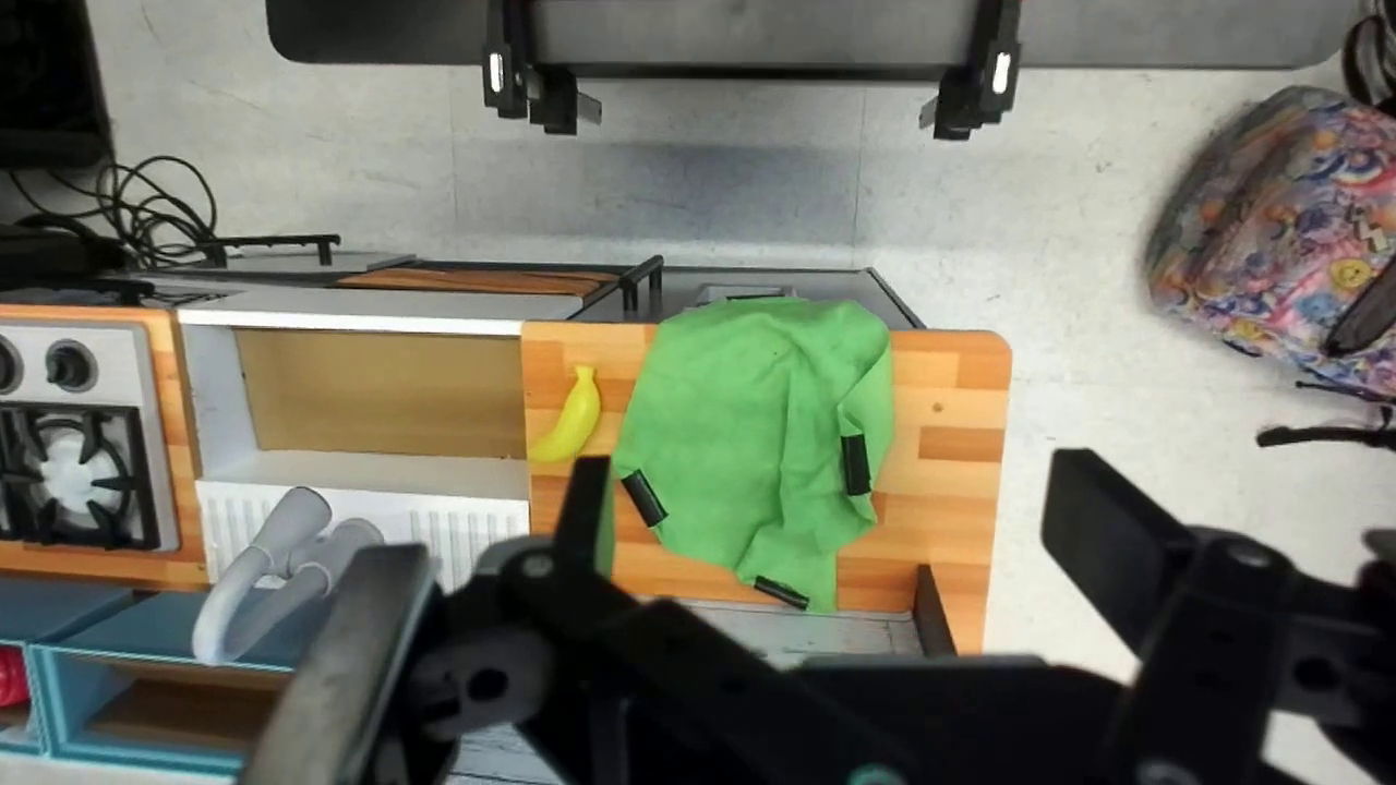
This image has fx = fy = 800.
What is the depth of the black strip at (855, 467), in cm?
63.0
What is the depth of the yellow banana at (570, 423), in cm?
69.8
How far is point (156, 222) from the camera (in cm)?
135.7
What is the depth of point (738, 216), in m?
1.180
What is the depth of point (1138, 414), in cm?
117.8
